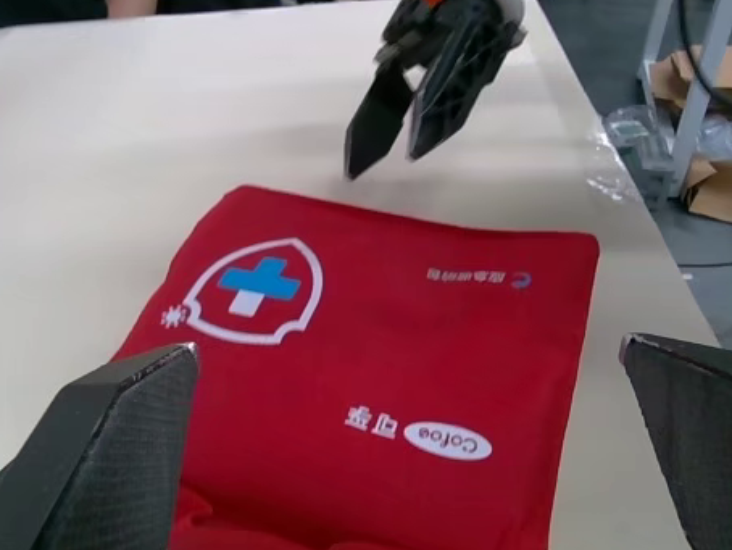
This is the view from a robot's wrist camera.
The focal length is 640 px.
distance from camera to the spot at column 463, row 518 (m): 0.19
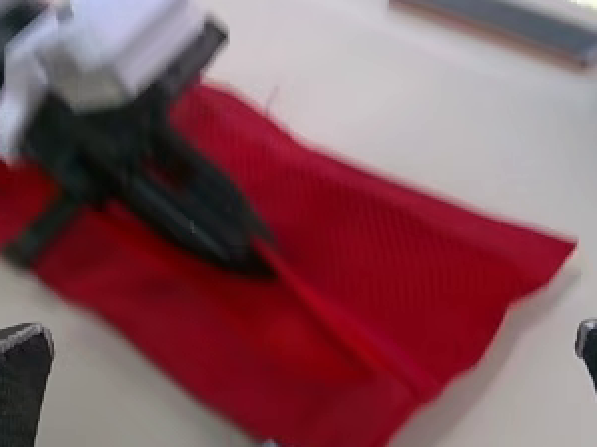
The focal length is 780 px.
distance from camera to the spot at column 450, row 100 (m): 0.49
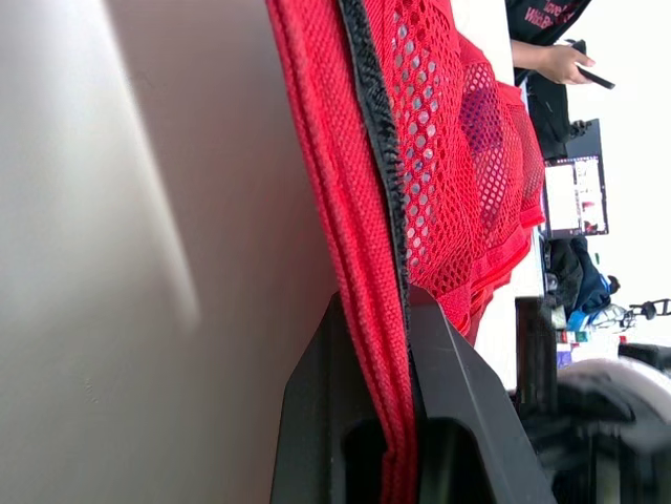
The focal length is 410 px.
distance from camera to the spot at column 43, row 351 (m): 0.07
